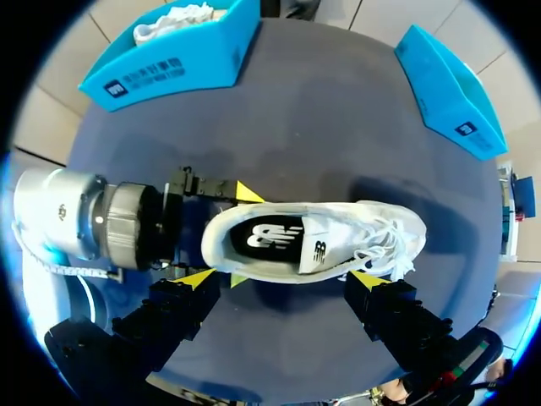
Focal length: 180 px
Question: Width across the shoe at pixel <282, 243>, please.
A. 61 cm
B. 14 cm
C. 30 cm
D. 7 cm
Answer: D. 7 cm

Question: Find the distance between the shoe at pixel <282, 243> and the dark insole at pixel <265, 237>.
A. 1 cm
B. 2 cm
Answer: B. 2 cm

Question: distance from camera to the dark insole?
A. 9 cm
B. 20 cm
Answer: B. 20 cm

